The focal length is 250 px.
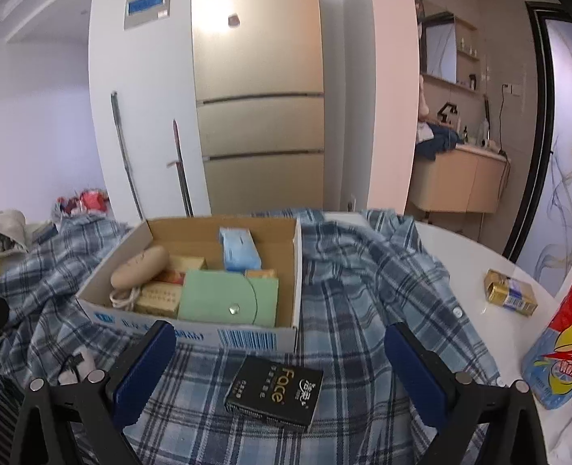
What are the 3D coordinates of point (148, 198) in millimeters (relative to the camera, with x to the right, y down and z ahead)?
(-963, -258, 1564)

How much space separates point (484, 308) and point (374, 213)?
0.245 meters

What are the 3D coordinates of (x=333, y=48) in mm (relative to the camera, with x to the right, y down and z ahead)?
(298, -1121, 1199)

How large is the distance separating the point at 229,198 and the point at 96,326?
92.0 centimetres

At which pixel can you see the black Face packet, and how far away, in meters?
[274, 390], 0.150 meters

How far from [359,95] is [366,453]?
55.16 inches

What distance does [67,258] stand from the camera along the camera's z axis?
0.285m

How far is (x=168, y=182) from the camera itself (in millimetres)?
1528

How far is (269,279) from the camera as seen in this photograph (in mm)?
239

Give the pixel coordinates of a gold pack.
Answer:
(510, 292)

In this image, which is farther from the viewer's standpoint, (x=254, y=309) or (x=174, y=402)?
(x=254, y=309)

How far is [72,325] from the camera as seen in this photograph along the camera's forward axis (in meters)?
0.195

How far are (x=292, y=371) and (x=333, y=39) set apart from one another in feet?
5.427

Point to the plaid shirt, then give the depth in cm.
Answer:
(360, 305), 24.9 cm

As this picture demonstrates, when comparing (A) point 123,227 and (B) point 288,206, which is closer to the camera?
(A) point 123,227

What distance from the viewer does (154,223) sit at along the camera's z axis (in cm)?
34.9

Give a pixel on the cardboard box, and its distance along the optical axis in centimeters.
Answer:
(197, 337), 19.6 centimeters

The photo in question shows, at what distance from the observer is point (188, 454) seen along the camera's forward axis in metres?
0.114

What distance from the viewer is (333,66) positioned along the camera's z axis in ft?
4.125

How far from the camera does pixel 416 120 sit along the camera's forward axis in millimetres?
1021

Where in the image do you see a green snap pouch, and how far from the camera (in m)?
[230,299], 0.224 m

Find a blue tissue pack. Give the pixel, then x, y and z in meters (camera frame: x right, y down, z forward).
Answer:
(238, 249), at (-0.055, 0.020, 0.285)
